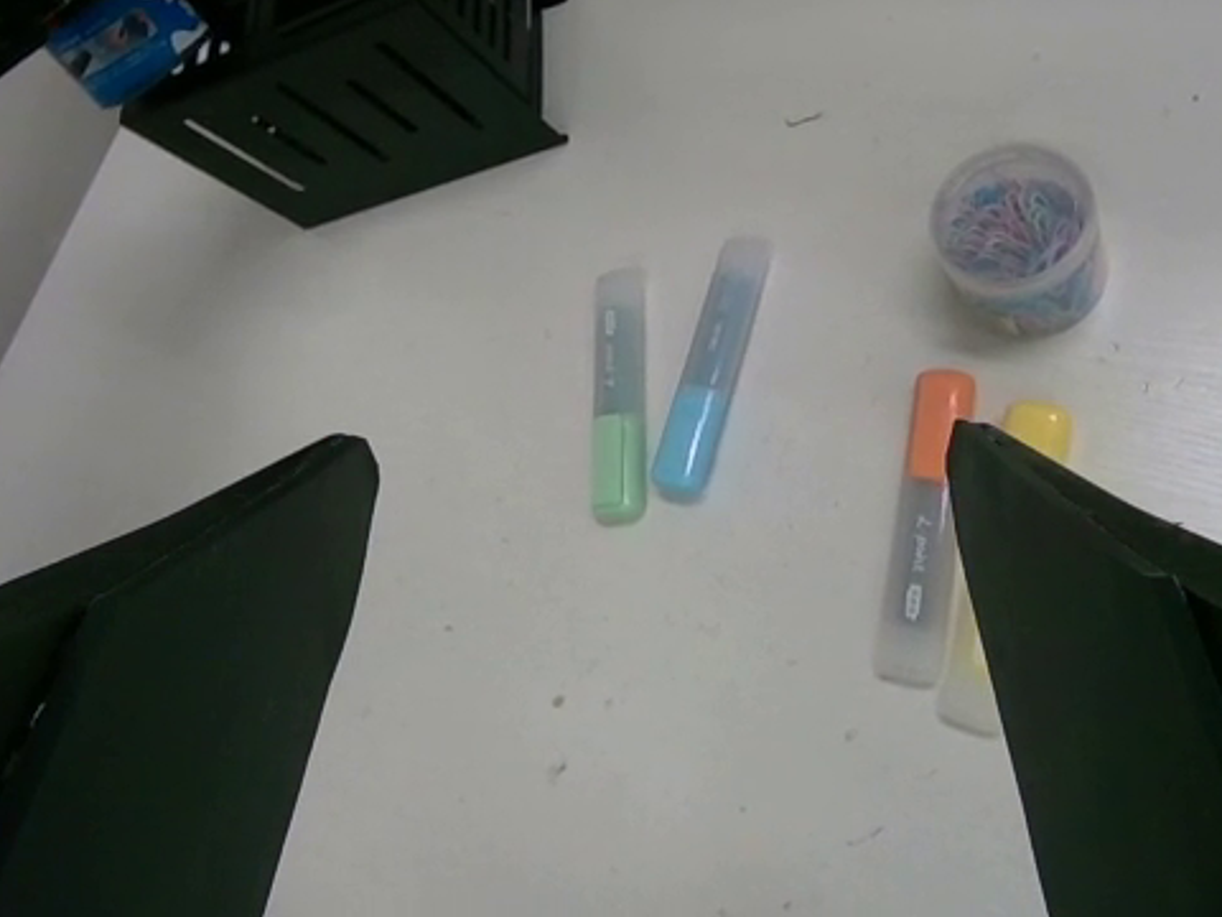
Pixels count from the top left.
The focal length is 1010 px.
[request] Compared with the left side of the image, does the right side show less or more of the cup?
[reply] more
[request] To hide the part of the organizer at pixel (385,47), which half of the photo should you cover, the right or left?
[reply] left
